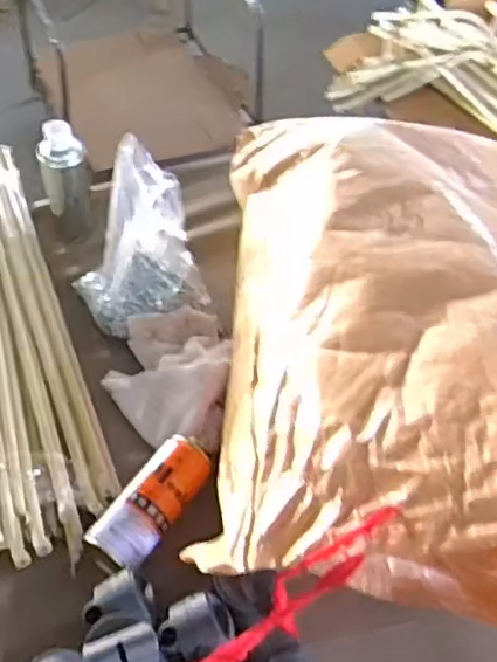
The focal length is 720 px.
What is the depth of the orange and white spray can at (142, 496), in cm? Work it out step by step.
Endpoints: (201, 447), (106, 557)
Actual size ≈ 16.1 cm
Size in the image = √((201 − 106)² + (557 − 447)²) = 145 px
Distance from the camera = focal length × actual size ÷ size in the image = 720 × 16.1 ÷ 145 = 79.9 cm
